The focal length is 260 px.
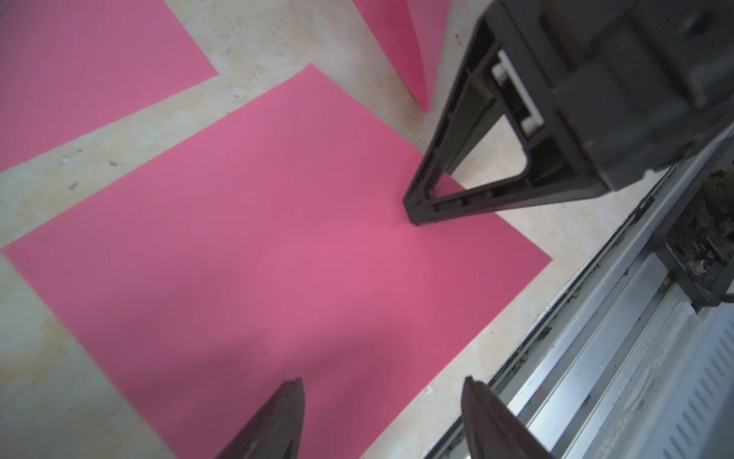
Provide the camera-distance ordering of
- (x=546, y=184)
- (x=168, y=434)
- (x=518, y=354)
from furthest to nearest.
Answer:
(x=518, y=354) > (x=168, y=434) > (x=546, y=184)

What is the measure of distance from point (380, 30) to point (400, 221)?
145mm

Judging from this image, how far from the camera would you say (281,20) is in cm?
17.8

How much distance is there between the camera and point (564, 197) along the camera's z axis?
0.077m

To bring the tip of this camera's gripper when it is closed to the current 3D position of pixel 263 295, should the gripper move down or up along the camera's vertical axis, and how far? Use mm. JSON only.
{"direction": "up", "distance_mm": 22}

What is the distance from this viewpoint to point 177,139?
0.145 m

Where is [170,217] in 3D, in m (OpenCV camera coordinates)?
(-0.107, -0.011, 0.136)

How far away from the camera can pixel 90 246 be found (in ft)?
0.410

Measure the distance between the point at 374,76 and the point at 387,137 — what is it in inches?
1.87

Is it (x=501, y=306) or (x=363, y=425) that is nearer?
(x=363, y=425)

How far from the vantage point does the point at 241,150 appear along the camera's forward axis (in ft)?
0.500

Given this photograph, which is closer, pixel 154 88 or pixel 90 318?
pixel 90 318

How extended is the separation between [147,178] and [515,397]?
24.6cm

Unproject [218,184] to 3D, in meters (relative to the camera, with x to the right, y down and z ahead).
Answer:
(-0.087, -0.029, 0.145)

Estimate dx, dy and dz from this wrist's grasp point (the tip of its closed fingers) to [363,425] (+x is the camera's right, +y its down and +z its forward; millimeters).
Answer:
(-5, 42, 42)

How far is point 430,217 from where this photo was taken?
0.124 meters

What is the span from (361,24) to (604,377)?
29.8 centimetres

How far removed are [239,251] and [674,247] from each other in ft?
1.080

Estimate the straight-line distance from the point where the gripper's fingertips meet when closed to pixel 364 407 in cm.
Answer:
5.6

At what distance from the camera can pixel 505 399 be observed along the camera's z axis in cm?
16.2

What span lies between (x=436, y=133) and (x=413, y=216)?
3.8cm

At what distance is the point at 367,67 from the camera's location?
18.8 centimetres

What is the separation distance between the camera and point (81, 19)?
14.6cm

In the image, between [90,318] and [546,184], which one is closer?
[546,184]

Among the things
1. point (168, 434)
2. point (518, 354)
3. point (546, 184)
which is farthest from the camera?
point (518, 354)

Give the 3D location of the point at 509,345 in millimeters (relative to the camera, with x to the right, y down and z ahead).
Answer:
(90, 66, 169)

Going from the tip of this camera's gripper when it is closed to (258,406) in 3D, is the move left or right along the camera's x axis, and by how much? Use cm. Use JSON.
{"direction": "left", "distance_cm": 5.7}
